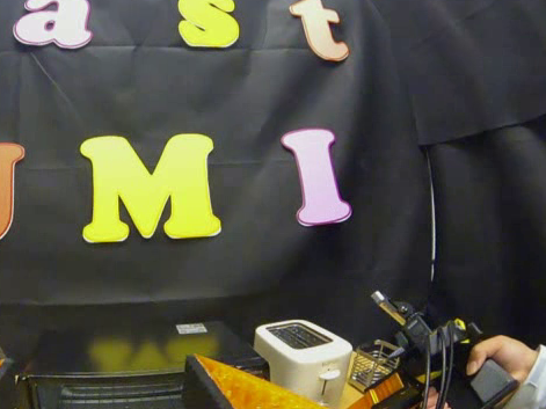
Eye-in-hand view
In camera coordinates, pixel (65,313) has a depth of 70.1 cm.
The depth of pixel (38,48) is 74.6 cm.
Comparing pixel (288,399) with pixel (50,150), the nearer to the camera is pixel (288,399).
Subtracting the depth of pixel (88,280) from that of pixel (324,169) gives 25.8 cm.
The z-distance from the camera to pixel (244,119) is 96.4 cm.
